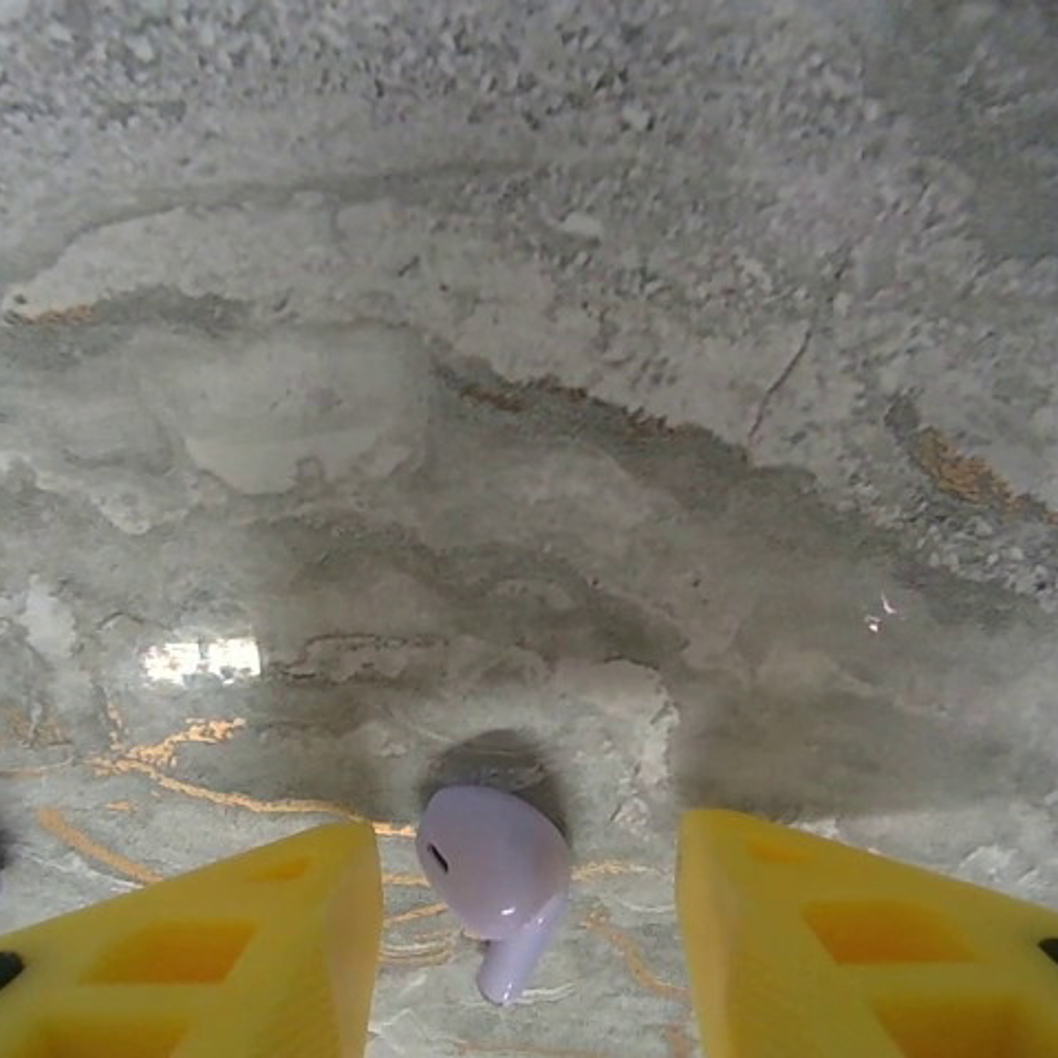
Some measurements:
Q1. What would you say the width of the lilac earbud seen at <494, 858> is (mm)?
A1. 15 mm

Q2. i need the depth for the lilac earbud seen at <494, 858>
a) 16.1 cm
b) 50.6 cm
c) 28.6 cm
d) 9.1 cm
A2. d

